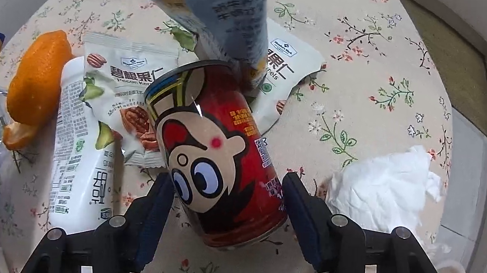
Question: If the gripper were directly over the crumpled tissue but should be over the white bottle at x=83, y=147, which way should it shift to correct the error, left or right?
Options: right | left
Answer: left

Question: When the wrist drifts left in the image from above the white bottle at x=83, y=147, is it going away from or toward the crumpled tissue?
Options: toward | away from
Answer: away from

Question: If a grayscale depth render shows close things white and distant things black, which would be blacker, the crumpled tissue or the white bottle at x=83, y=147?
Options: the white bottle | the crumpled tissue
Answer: the white bottle

